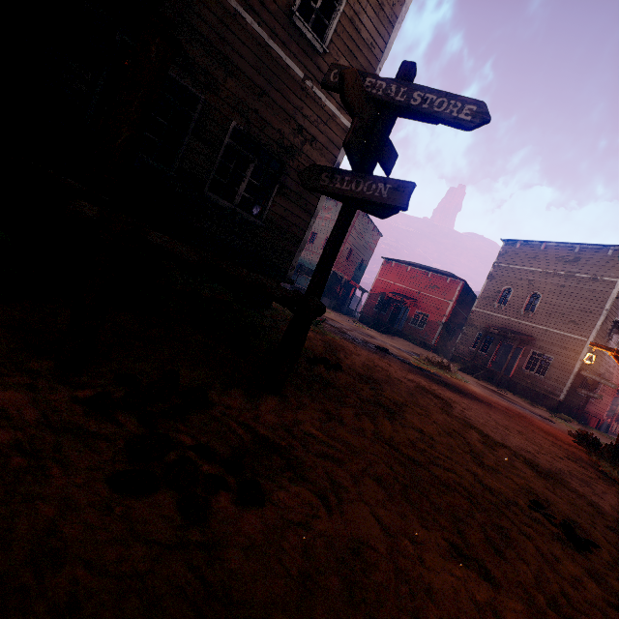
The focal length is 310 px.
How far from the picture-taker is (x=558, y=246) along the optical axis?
2205 cm

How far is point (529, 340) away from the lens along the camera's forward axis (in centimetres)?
2158

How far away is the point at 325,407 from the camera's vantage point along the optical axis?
9.53 ft

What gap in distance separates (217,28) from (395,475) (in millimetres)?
7232

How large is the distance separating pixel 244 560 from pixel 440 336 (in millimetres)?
29464

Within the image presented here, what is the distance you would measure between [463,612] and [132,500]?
4.64 feet

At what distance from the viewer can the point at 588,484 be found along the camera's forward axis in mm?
4668

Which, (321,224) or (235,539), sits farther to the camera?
(321,224)

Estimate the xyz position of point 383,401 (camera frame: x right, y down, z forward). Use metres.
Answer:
(0.97, 1.21, 4.05)

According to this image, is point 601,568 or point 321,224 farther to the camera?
point 321,224

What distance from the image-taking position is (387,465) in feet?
7.54

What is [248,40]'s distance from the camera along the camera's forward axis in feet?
18.9

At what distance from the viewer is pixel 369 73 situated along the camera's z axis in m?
3.10

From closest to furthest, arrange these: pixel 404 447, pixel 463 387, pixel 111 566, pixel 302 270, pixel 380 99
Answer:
pixel 111 566, pixel 404 447, pixel 380 99, pixel 463 387, pixel 302 270

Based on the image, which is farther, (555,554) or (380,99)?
(380,99)

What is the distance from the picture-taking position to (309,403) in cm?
285

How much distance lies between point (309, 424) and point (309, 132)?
6723mm

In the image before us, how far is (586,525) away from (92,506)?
3.93 metres

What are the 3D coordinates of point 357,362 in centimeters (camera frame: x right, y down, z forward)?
(99, 109, 640)

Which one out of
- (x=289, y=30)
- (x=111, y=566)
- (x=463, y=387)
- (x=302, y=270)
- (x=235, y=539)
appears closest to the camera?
(x=111, y=566)

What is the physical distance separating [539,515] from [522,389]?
22694 millimetres

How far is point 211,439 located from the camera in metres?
1.66

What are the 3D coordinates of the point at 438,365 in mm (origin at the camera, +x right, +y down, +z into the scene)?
(5821, 2507, 13953)
